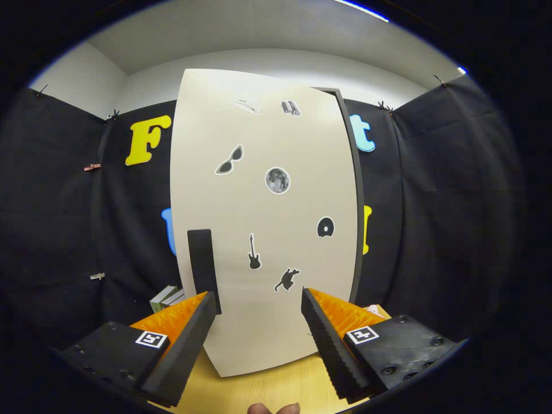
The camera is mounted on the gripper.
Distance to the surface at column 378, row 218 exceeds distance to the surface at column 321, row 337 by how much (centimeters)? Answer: about 97.3 cm
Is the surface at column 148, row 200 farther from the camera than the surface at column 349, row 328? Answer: yes
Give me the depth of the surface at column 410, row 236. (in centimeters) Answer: about 98.5 cm
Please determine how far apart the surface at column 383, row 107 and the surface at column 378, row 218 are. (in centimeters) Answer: about 96.4 cm
